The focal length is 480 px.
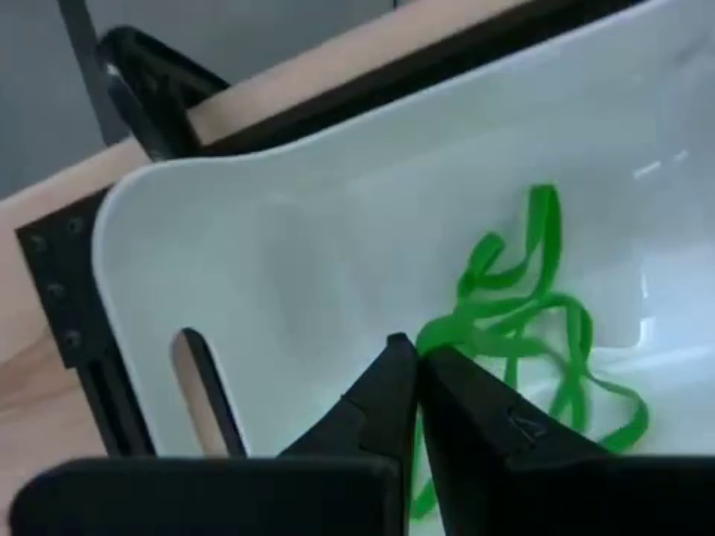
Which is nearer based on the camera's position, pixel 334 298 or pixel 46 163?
pixel 334 298

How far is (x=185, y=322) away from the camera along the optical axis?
0.141 m

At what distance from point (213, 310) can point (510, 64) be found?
0.110m

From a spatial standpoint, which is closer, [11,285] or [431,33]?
[431,33]

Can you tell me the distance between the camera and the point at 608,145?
6.33 inches

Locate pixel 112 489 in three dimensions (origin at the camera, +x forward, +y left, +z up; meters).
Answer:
(0.035, 0.018, -0.016)

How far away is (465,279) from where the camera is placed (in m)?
0.177

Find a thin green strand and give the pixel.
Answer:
[428, 501]

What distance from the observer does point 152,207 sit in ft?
0.409

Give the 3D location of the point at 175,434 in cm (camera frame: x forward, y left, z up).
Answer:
(13.0, 4.9, -4.4)

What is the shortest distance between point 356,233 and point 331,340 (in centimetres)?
4.4

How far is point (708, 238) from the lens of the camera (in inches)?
6.13

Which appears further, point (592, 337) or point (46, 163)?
point (46, 163)

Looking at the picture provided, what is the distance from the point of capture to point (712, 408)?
160mm

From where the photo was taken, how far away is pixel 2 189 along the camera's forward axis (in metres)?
1.365

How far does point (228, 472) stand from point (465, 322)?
150 millimetres

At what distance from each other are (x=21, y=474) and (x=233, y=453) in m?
0.178

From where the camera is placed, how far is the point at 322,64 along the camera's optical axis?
189 mm
